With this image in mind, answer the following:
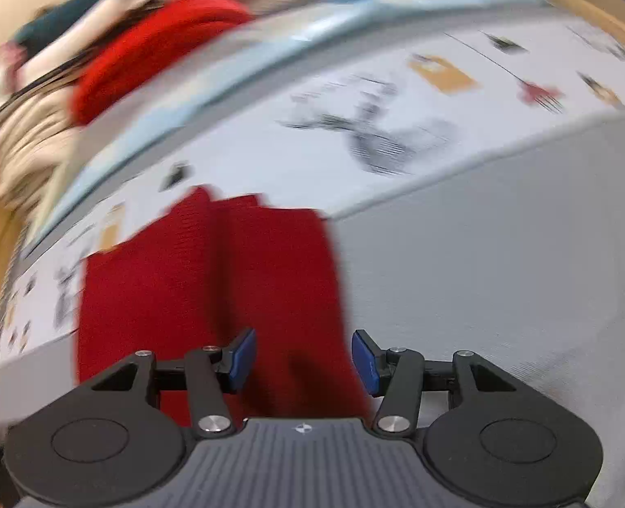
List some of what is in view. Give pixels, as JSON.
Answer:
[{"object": "red garment", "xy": [210, 284]}]

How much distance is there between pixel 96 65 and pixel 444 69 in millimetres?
909

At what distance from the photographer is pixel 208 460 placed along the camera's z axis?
4.4 centimetres

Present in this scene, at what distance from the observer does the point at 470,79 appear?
34.8 cm

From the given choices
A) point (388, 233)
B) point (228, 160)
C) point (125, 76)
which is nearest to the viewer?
point (388, 233)

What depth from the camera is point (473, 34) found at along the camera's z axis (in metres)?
0.41

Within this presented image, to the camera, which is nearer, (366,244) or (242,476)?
(242,476)

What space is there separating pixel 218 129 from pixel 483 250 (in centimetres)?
49.2

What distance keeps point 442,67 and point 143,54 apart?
27.68 inches

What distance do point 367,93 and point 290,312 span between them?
343mm

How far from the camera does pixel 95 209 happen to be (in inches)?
23.71

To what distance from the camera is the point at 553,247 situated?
0.21 m

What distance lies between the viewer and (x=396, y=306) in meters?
0.24

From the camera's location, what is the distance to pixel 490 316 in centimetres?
20.7

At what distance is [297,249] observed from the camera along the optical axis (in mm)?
280

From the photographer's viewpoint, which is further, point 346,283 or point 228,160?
point 228,160

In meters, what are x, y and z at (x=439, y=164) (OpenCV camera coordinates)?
(0.136, -0.096, 0.296)

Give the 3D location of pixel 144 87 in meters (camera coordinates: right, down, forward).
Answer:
(-0.457, -0.461, 0.652)
